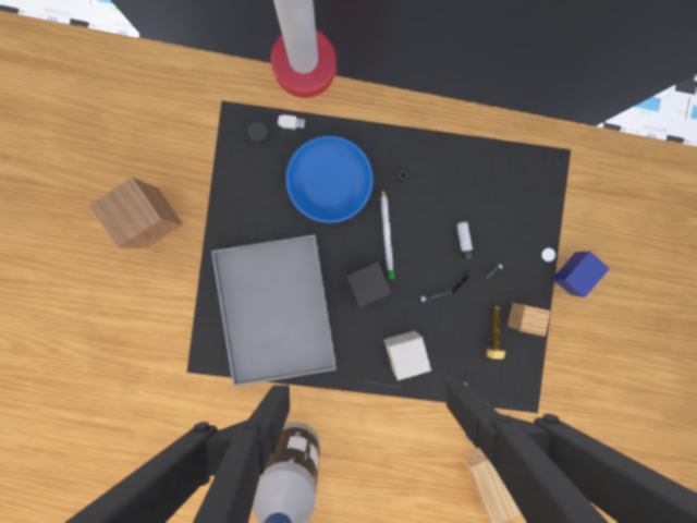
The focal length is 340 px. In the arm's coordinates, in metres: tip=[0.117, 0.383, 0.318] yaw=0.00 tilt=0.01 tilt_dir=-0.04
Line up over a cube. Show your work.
Cube: pixel (407, 355)
Going straight down, the gripper lands at: (347, 302)
Gap right in the picture ≈ 0.077 m
Gap up in the picture ≈ -0.066 m
Picture right, in the arm's axes = (cos(yaw), sin(yaw)) = (cos(0.00), sin(0.00)) = (1.000, 0.000)
Picture up, in the arm's axes = (-sin(yaw), cos(yaw)) = (0.000, 1.000)
Move = gap right * picture right + gap up * picture up = 0.077 * (1.000, 0.000) + (-0.066) * (0.000, 1.000) = (0.077, -0.066) m
Target = tip + move = (0.117, 0.383) + (0.077, -0.066) = (0.194, 0.317) m
Distance to move = sqrt(0.077^2 + (-0.066)^2) = 0.101 m
Lined up already (within 0.02 m)? 0.101 >= 0.02, so no
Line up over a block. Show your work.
Block: pixel (368, 283)
Going straight down, the gripper lands at: (347, 302)
Gap right in the picture ≈ 0.027 m
Gap up in the picture ≈ 0.029 m
Picture right, in the arm's axes = (cos(yaw), sin(yaw)) = (cos(0.00), sin(0.00)) = (1.000, 0.000)
Picture up, in the arm's axes = (-sin(yaw), cos(yaw)) = (0.000, 1.000)
Move = gap right * picture right + gap up * picture up = 0.027 * (1.000, 0.000) + 0.029 * (0.000, 1.000) = (0.027, 0.029) m
Target = tip + move = (0.117, 0.383) + (0.027, 0.029) = (0.144, 0.412) m
Distance to move = sqrt(0.027^2 + 0.029^2) = 0.040 m
Lined up already (within 0.02 m)? 0.040 >= 0.02, so no
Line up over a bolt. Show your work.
Bolt: pixel (433, 295)
Going straight down, the gripper lands at: (347, 302)
Gap right in the picture ≈ 0.124 m
Gap up in the picture ≈ 0.008 m
Picture right, in the arm's axes = (cos(yaw), sin(yaw)) = (cos(0.00), sin(0.00)) = (1.000, 0.000)
Picture up, in the arm's axes = (-sin(yaw), cos(yaw)) = (0.000, 1.000)
Move = gap right * picture right + gap up * picture up = 0.124 * (1.000, 0.000) + 0.008 * (0.000, 1.000) = (0.124, 0.008) m
Target = tip + move = (0.117, 0.383) + (0.124, 0.008) = (0.241, 0.391) m
Distance to move = sqrt(0.124^2 + 0.008^2) = 0.124 m
Lined up already (within 0.02 m)? 0.124 >= 0.02, so no
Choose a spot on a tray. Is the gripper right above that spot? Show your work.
Tray: pixel (273, 311)
Going straight down, the gripper lands at: (347, 302)
Gap right in the picture ≈ -0.105 m
Gap up in the picture ≈ -0.010 m
Picture right, in the arm's axes = (cos(yaw), sin(yaw)) = (cos(0.00), sin(0.00)) = (1.000, 0.000)
Picture up, in the arm's axes = (-sin(yaw), cos(yaw)) = (0.000, 1.000)
Move = gap right * picture right + gap up * picture up = -0.105 * (1.000, 0.000) + (-0.010) * (0.000, 1.000) = (-0.105, -0.010) m
Target = tip + move = (0.117, 0.383) + (-0.105, -0.010) = (0.012, 0.373) m
Distance to move = sqrt((-0.105)^2 + (-0.010)^2) = 0.105 m
Lined up (within 0.02 m)? 0.105 >= 0.02, so no
